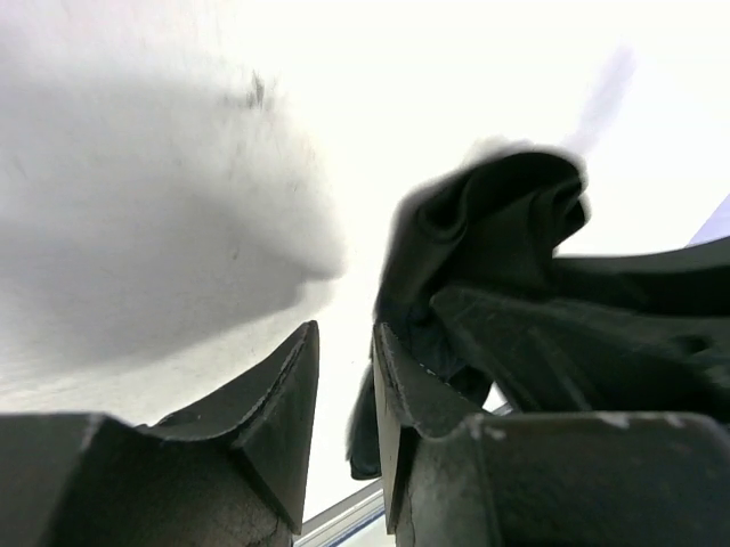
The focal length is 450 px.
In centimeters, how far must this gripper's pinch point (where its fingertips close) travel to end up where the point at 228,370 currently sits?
4.7

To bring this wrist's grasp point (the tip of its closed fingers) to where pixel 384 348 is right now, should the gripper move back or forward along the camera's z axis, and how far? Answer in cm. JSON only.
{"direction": "back", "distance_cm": 3.4}

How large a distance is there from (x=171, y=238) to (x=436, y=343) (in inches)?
5.16

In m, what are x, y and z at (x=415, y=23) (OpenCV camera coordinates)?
(0.014, -0.069, 0.120)

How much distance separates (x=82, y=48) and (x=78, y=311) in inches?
2.43

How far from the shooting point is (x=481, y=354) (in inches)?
6.61

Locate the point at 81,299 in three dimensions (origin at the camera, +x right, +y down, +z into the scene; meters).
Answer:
(-0.069, 0.005, 0.109)

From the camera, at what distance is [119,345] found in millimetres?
124

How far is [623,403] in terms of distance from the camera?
0.495 feet

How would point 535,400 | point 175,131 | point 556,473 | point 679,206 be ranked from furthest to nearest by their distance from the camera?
point 679,206
point 535,400
point 175,131
point 556,473

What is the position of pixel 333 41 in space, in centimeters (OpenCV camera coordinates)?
(-0.7, -5.8, 10.8)

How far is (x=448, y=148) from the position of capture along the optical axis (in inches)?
6.37

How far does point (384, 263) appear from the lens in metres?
0.181

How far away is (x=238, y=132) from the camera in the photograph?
108 millimetres

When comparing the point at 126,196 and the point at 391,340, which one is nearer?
the point at 126,196

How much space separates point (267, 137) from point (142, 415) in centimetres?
10.0

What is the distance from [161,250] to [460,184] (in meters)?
0.109

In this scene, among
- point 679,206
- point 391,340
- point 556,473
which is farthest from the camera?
point 679,206

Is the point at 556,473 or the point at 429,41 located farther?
the point at 429,41

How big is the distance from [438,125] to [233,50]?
7.7cm

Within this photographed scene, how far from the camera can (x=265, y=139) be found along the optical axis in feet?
0.371

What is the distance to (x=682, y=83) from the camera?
0.858 ft

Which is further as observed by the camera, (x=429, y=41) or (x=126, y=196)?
(x=429, y=41)

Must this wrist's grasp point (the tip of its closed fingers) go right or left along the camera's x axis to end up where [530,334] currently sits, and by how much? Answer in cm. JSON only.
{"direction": "right", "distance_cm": 6.4}

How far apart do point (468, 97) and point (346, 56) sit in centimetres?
5.5

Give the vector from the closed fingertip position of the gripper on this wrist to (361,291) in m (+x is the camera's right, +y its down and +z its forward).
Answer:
(0.004, -0.012, 0.033)

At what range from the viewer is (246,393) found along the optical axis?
8.7 cm
